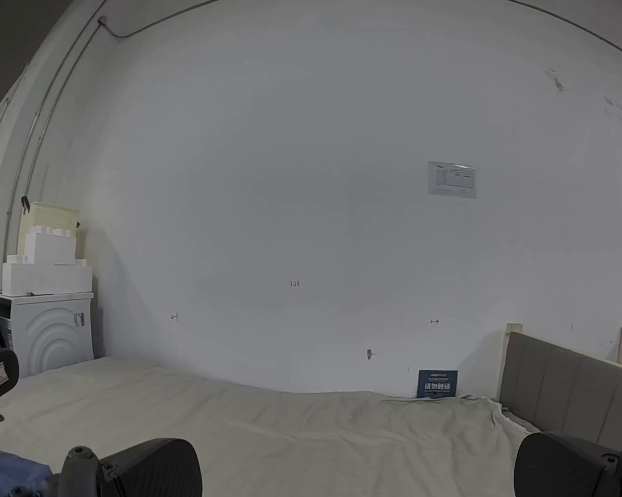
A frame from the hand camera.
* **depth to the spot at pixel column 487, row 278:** 41.4 in
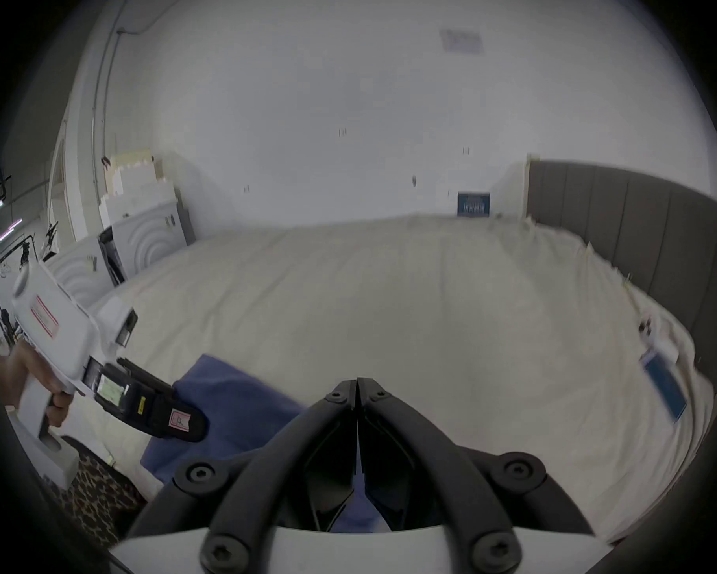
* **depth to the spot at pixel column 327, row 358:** 12.1 in
